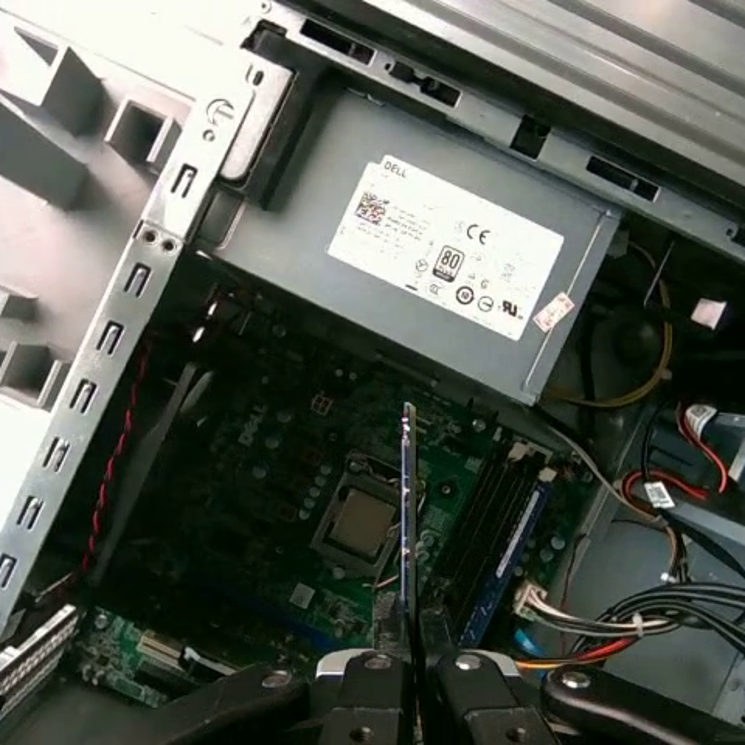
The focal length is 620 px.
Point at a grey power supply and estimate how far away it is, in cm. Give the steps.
Location: (407, 228)
Edges: (289, 171), (574, 306)
Apparent size = sqrt((574 - 289)^2 + (306 - 171)^2) = 315 px
Real size: about 11.6 cm
Distance = focal length * real size / apparent size = 620 * 11.6 / 315 = 22.8 cm
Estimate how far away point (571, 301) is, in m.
0.227
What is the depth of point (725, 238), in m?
0.218
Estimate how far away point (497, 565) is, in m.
0.358
